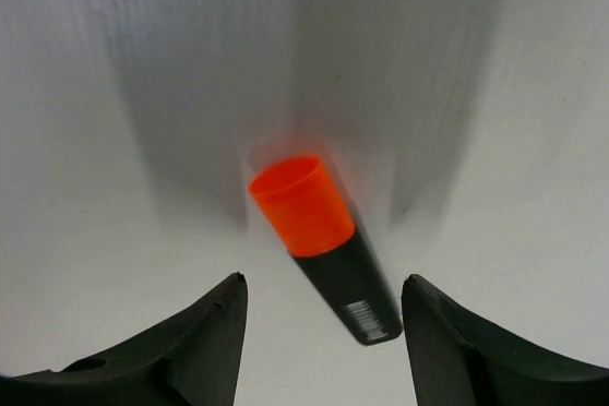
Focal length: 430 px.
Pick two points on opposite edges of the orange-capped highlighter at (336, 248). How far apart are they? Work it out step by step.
Real size ≈ 2.5 cm
Endpoints: (303, 271), (360, 233)
Size in the image = √((360 - 303)² + (271 - 233)²) = 69 px
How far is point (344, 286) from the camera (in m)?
0.167
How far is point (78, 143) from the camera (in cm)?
13.6
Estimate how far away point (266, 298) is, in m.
0.192
